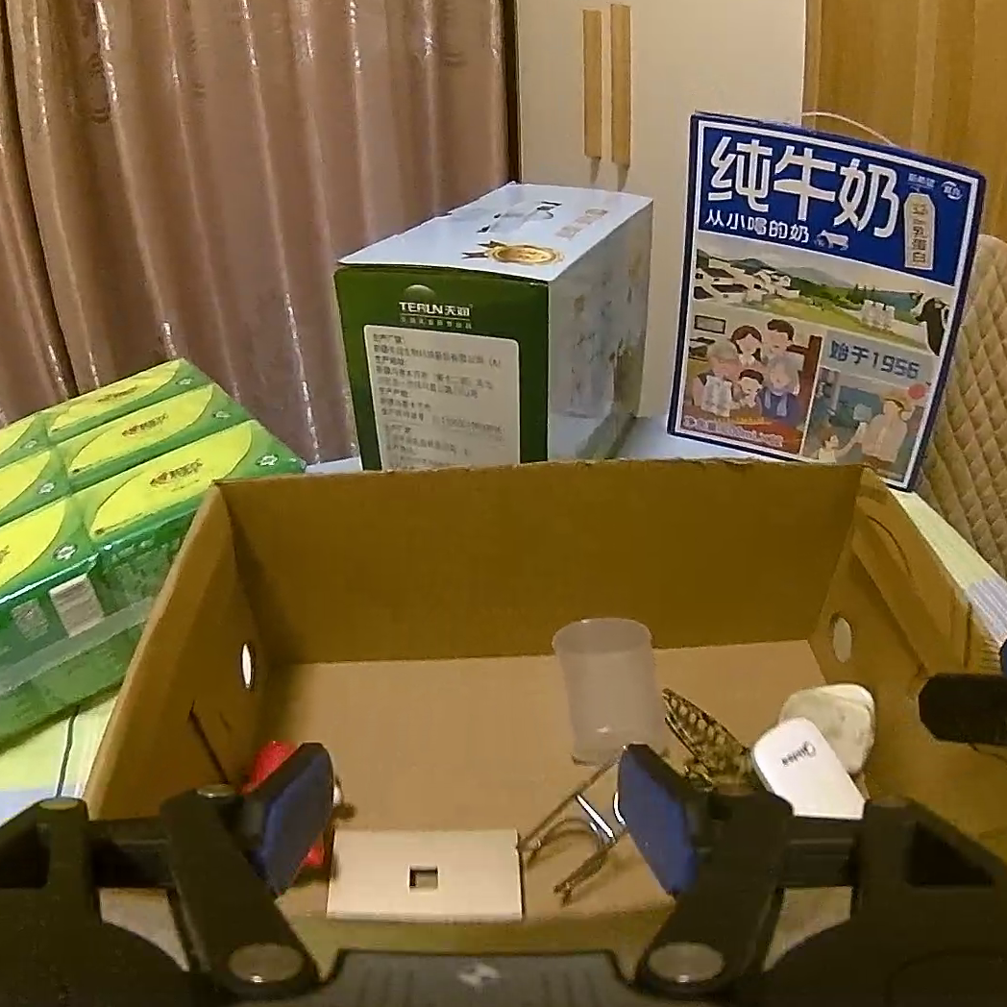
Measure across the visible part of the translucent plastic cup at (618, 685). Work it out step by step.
Actual span: about 4.9 cm
Endpoints: (566, 696), (655, 679)
Span in the image = sqrt((655 - 566)^2 + (696 - 679)^2) = 91 px
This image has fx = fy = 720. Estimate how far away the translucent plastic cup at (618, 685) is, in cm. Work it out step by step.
Depth = focal length * actual span / span in the image = 720 * 4.9 / 91 = 38.8 cm
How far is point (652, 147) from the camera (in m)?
0.724
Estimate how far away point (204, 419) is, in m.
0.450
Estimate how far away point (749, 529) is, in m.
0.352
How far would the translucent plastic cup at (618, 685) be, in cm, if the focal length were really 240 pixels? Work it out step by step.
Depth = focal length * actual span / span in the image = 240 * 4.9 / 91 = 12.9 cm
